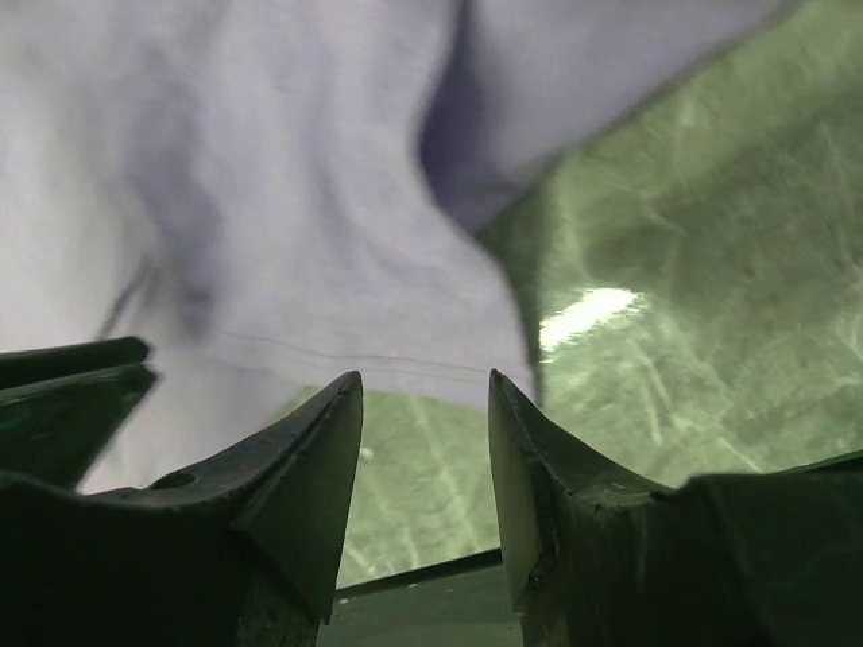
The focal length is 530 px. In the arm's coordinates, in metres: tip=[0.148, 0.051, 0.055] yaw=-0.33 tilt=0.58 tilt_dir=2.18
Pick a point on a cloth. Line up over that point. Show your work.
Cloth: pixel (252, 185)
Spot straight below the gripper: (500, 303)
Error right in the picture ≈ -0.112 m
Error up in the picture ≈ 0.028 m
Picture right, in the arm's axes = (cos(yaw), sin(yaw)) = (cos(-0.33), sin(-0.33)) = (0.946, -0.324)
Picture up, in the arm's axes = (-sin(yaw), cos(yaw)) = (0.324, 0.946)
Move = error right * picture right + error up * picture up = -0.112 * (0.946, -0.324) + 0.028 * (0.324, 0.946) = (-0.097, 0.063) m
Goal = tip + move = (0.148, 0.051) + (-0.097, 0.063) = (0.051, 0.114) m
Distance to move = sqrt((-0.097)^2 + 0.063^2) = 0.116 m
Lined up already (within 0.02 m)? 0.116 >= 0.02, so no
